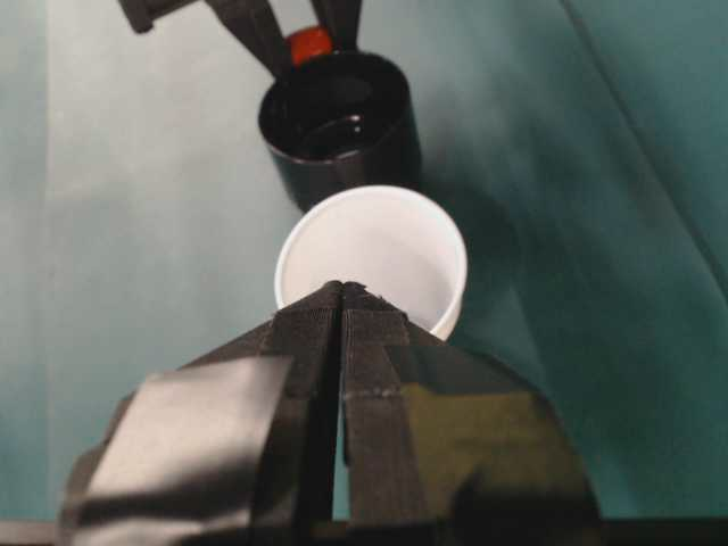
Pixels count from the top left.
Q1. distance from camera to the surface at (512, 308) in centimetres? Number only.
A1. 33

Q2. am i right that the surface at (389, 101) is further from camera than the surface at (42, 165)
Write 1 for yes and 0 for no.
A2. 0

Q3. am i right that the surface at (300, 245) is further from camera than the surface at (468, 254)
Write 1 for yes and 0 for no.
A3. 0

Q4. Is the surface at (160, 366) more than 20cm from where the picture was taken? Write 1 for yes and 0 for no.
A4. 1

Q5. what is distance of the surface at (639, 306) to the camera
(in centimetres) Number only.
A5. 32

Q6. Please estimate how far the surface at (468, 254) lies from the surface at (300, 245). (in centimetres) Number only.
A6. 9

